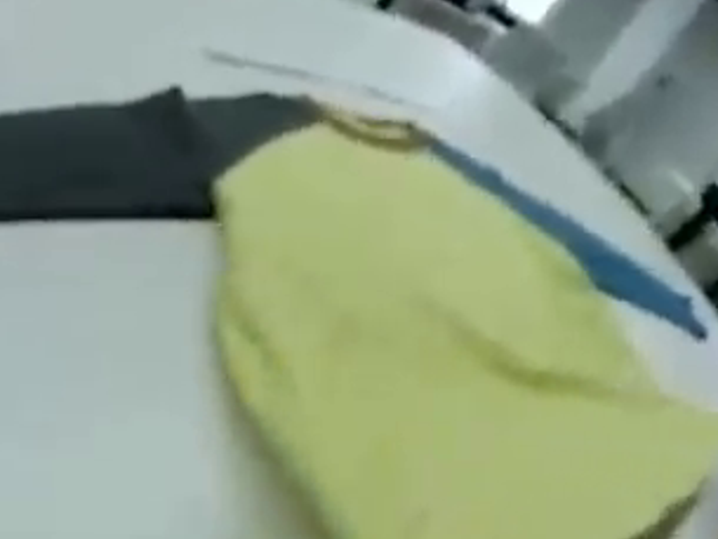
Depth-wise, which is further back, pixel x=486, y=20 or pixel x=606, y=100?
pixel x=606, y=100
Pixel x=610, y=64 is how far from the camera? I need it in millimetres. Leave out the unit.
3649
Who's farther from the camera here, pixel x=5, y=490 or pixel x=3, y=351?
pixel x=3, y=351
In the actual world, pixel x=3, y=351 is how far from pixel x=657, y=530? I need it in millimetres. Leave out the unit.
370
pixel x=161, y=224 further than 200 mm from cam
yep
